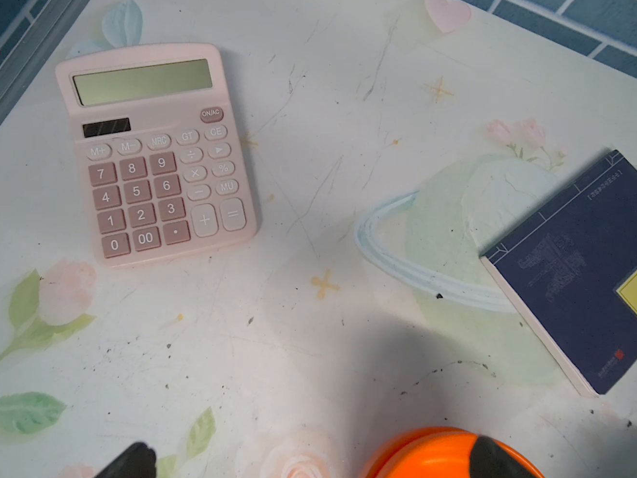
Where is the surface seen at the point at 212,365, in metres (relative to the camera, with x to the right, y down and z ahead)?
(-0.077, 0.085, 0.229)

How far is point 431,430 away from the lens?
22.8cm

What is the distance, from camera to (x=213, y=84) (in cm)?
26.0

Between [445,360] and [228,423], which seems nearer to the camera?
[228,423]

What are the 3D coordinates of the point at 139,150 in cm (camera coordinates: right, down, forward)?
(-13.3, -6.0, 24.1)

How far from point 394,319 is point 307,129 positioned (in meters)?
0.170

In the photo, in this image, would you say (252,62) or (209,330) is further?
(252,62)

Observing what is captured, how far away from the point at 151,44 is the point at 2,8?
0.186m

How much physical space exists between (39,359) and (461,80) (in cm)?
41.9

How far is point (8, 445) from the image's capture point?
0.201 m

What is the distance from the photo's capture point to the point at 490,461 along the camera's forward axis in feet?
0.258

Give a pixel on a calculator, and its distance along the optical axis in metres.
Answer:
(158, 150), 0.244 metres

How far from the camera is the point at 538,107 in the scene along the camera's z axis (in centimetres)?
33.8

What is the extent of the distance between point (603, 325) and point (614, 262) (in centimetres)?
5.5

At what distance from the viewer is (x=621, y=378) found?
0.891ft

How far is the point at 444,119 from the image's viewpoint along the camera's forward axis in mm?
317

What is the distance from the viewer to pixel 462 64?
340 mm

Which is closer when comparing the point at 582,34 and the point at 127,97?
the point at 127,97
